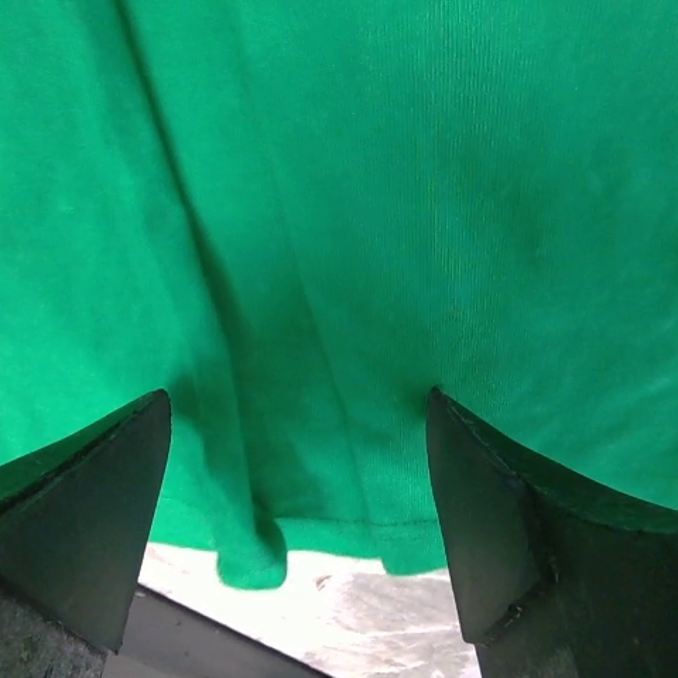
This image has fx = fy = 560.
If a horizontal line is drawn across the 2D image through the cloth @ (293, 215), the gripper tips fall below it.
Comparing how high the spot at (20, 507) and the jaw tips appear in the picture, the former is lower.
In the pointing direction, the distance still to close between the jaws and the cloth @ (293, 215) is 1.7 cm.
